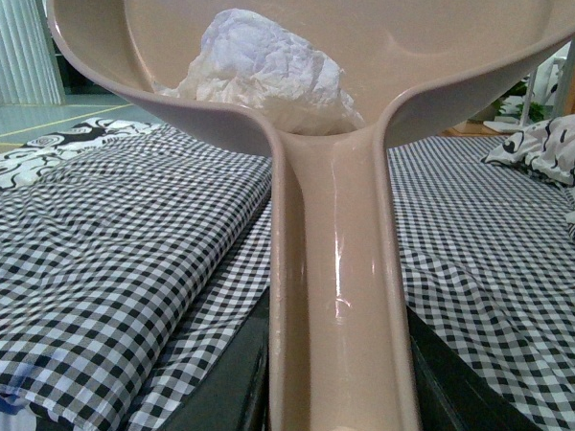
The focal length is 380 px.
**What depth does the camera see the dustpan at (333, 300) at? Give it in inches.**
3.3 in

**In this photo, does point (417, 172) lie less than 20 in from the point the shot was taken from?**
Nope

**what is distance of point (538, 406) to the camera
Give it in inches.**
13.6 in

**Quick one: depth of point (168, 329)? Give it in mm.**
434 mm

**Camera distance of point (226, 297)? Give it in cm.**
57.5 cm

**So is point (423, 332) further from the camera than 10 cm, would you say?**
Nope

